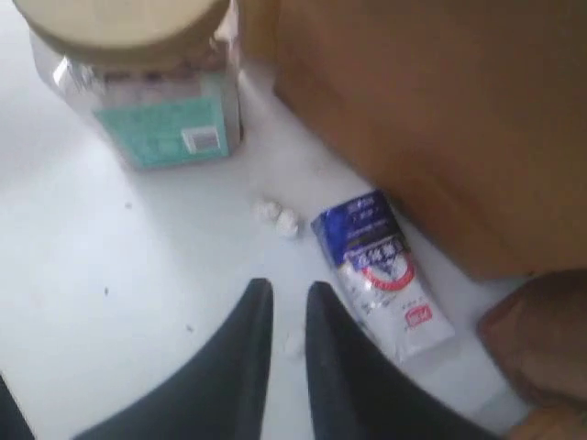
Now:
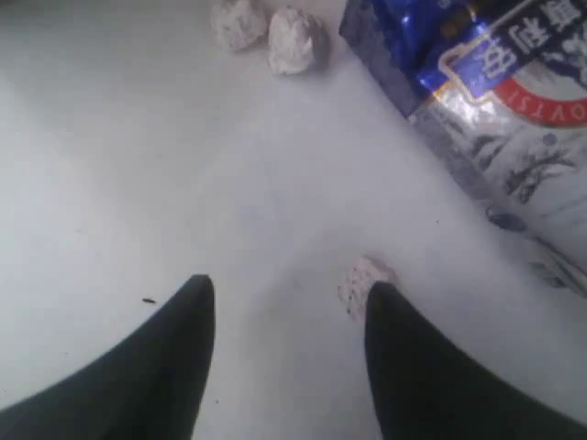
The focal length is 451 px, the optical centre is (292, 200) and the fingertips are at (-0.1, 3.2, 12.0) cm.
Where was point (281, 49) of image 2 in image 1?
[284, 226]
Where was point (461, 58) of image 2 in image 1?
[352, 256]
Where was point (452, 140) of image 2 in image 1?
[345, 284]
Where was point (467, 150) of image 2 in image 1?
[350, 290]
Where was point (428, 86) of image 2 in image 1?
[340, 262]
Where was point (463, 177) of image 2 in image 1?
[349, 300]
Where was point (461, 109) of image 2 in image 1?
[350, 274]
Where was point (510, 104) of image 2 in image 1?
[365, 277]
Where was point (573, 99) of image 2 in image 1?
[387, 281]
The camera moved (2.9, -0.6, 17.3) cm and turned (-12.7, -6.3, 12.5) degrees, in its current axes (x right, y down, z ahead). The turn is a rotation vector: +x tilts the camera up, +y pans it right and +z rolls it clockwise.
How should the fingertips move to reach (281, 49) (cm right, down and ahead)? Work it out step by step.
Same point in image 1: (284, 226)
Lens distortion: small
Corrected for the turn = (284, 226) rotated by (12.7, 6.3, -12.5) degrees = (329, 122)
Shift in y = 122 - 49 = 73 px
Pixels from centre = 122 - 200 = -78 px
Depth = (focal length * move down - pixels from centre * move ahead) / shift = (451 * (-0.6) - (-78) * 17.3) / 73 = (-270.6 - (-1349.4)) / 73 = 1078.8 / 73 = 14.8 cm
Right of the camera = (x - centre x) * depth / focal length = (281 - 292) * 14.8 / 451 = -0.4 cm
Down from the camera = (y - centre y) * depth / focal length = (49 - 200) * 14.8 / 451 = -5.0 cm
Offset = (right, down, depth) - fingertips = (-0.4, -5.0, 14.8) - (-0.1, 3.2, 12.0) = (-0.3, -8.2, 2.8) cm
Would the fingertips close on that exact spot? no
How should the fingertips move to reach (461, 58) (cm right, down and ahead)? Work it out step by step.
Same point in image 1: (352, 256)
Lens distortion: small
Corrected for the turn = (352, 256) rotated by (12.7, 6.3, -12.5) degrees = (403, 136)
Shift in y = 136 - 58 = 78 px
Pixels from centre = 136 - 200 = -64 px
Depth = (focal length * move down - pixels from centre * move ahead) / shift = (451 * (-0.6) - (-64) * 17.3) / 78 = (-270.6 - (-1107.2)) / 78 = 836.6 / 78 = 10.7 cm
Right of the camera = (x - centre x) * depth / focal length = (461 - 292) * 10.7 / 451 = 4.0 cm
Down from the camera = (y - centre y) * depth / focal length = (58 - 200) * 10.7 / 451 = -3.4 cm
Offset = (right, down, depth) - fingertips = (4.0, -3.4, 10.7) - (-0.1, 3.2, 12.0) = (4.1, -6.6, -1.3) cm
Would the fingertips close on that exact spot? no
